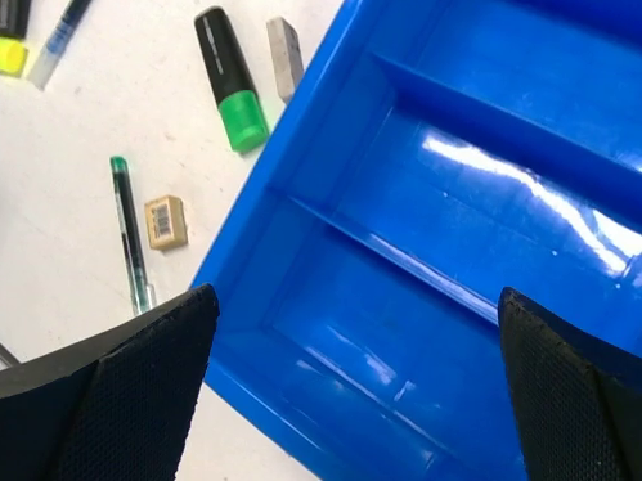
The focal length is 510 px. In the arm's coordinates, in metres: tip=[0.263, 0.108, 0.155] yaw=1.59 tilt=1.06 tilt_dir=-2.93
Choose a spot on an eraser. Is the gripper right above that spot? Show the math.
Eraser: at (164, 211)
Where the gripper would land: (445, 305)
Error right in the picture ≈ -0.190 m
Error up in the picture ≈ 0.063 m
Picture right, in the arm's axes = (cos(yaw), sin(yaw)) = (cos(1.59), sin(1.59)) = (-0.019, 1.000)
Picture up, in the arm's axes = (-sin(yaw), cos(yaw)) = (-1.000, -0.019)
Move = error right · picture right + error up · picture up = -0.190 · (-0.019, 1.000) + 0.063 · (-1.000, -0.019) = (-0.059, -0.191) m
Goal = tip + move = (0.263, 0.108) + (-0.059, -0.191) = (0.204, -0.083) m
Distance to move = √((-0.059)² + (-0.191)²) = 0.200 m
Lined up (within 0.02 m)? 0.200 ≥ 0.02, so no
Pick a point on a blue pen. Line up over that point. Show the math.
Blue pen: at (52, 53)
Where the gripper would land: (445, 305)
Error right in the picture ≈ -0.315 m
Error up in the picture ≈ 0.200 m
Picture right, in the arm's axes = (cos(yaw), sin(yaw)) = (cos(1.59), sin(1.59)) = (-0.019, 1.000)
Picture up, in the arm's axes = (-sin(yaw), cos(yaw)) = (-1.000, -0.019)
Move = error right · picture right + error up · picture up = -0.315 · (-0.019, 1.000) + 0.200 · (-1.000, -0.019) = (-0.194, -0.319) m
Goal = tip + move = (0.263, 0.108) + (-0.194, -0.319) = (0.069, -0.211) m
Distance to move = √((-0.194)² + (-0.319)²) = 0.373 m
Lined up to begin with (within 0.02 m)? 0.373 ≥ 0.02, so no
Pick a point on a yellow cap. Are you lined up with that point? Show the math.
Yellow cap: at (0, 54)
Where the gripper would land: (445, 305)
Error right in the picture ≈ -0.359 m
Error up in the picture ≈ 0.201 m
Picture right, in the arm's axes = (cos(yaw), sin(yaw)) = (cos(1.59), sin(1.59)) = (-0.019, 1.000)
Picture up, in the arm's axes = (-sin(yaw), cos(yaw)) = (-1.000, -0.019)
Move = error right · picture right + error up · picture up = -0.359 · (-0.019, 1.000) + 0.201 · (-1.000, -0.019) = (-0.194, -0.363) m
Goal = tip + move = (0.263, 0.108) + (-0.194, -0.363) = (0.069, -0.255) m
Distance to move = √((-0.194)² + (-0.363)²) = 0.412 m
Lined up (within 0.02 m)? 0.412 ≥ 0.02, so no
